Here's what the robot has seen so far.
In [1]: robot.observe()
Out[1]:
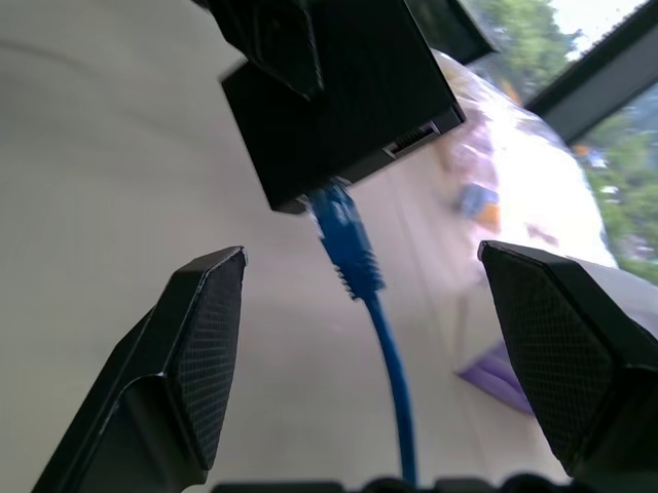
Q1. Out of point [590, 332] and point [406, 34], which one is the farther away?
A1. point [406, 34]

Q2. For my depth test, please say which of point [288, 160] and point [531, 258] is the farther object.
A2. point [288, 160]

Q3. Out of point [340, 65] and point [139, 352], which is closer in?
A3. point [139, 352]

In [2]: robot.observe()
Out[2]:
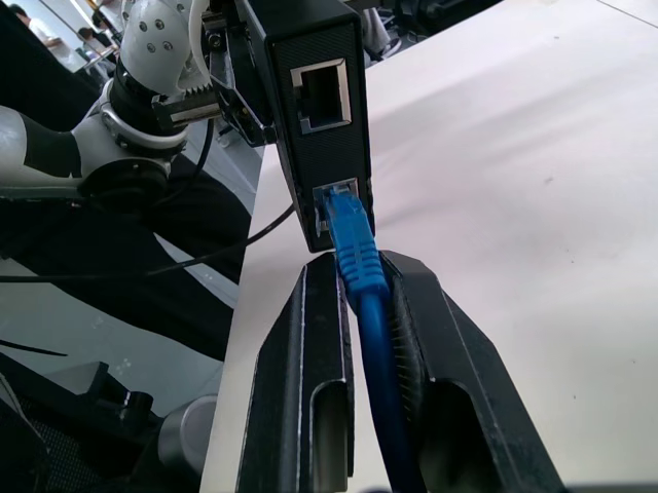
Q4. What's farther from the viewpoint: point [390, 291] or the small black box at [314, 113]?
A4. the small black box at [314, 113]

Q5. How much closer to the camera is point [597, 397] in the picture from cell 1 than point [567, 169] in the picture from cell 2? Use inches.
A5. 7.3 inches

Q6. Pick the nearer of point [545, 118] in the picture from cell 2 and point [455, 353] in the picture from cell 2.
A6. point [455, 353] in the picture from cell 2

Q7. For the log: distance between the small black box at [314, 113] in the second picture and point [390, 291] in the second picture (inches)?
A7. ~1.9 inches

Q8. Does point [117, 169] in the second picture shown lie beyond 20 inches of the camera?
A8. no

